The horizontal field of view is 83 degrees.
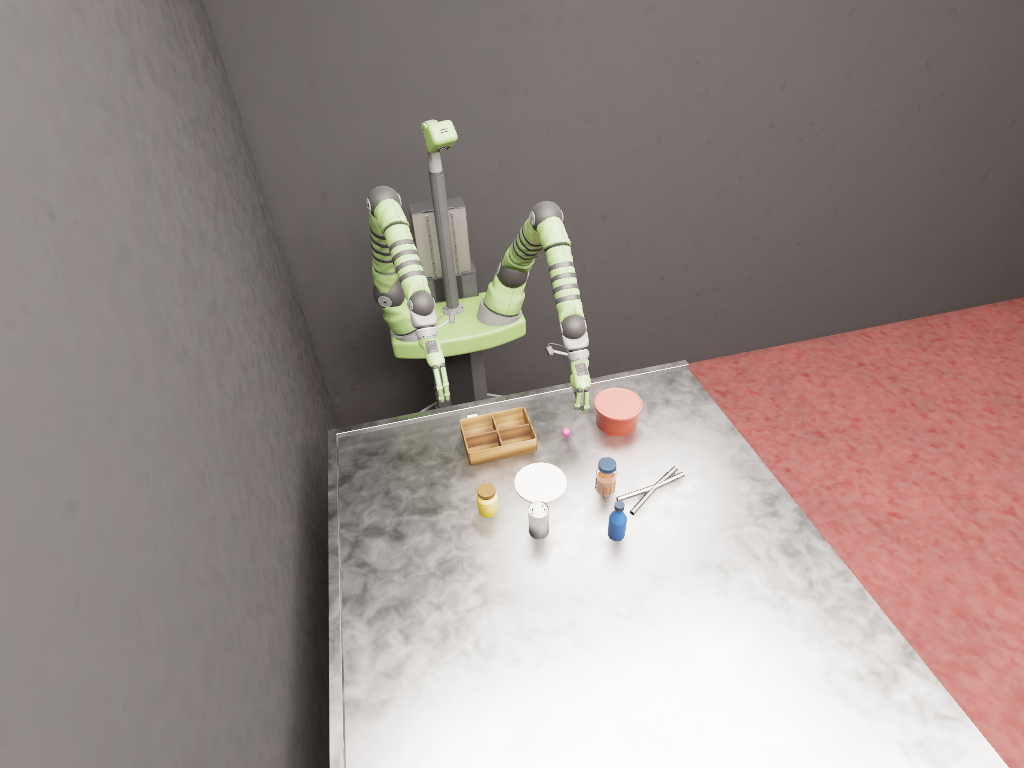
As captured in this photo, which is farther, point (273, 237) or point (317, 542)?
point (273, 237)

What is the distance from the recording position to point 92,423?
0.81m

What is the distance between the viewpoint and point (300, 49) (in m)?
2.08

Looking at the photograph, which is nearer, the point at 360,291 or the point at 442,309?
the point at 442,309

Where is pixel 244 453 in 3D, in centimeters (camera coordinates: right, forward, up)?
(-66.4, 144.3, -17.3)

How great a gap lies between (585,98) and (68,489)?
232.1cm

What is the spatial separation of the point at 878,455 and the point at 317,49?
10.097ft

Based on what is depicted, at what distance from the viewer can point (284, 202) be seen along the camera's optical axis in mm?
2387

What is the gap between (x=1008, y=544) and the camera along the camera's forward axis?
8.130ft

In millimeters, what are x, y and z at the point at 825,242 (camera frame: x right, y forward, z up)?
(1735, 3215, 783)

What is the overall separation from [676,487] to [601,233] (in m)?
1.53

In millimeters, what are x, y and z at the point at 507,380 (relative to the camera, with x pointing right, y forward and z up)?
(-25, 3263, 20)

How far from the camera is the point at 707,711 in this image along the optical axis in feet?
4.07

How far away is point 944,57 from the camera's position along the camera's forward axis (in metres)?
2.71

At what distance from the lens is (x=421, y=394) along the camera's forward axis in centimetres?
317.4

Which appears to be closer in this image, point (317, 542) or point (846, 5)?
point (317, 542)

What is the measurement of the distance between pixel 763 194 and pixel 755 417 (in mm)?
1158

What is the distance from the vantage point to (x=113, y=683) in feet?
2.43

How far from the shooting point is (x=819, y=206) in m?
3.06

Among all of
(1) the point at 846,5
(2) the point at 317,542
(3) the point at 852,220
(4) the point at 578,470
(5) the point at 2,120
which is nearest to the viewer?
(5) the point at 2,120

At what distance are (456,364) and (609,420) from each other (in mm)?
995

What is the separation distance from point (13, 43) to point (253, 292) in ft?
3.53

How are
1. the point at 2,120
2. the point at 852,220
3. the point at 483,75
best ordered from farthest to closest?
the point at 852,220 → the point at 483,75 → the point at 2,120
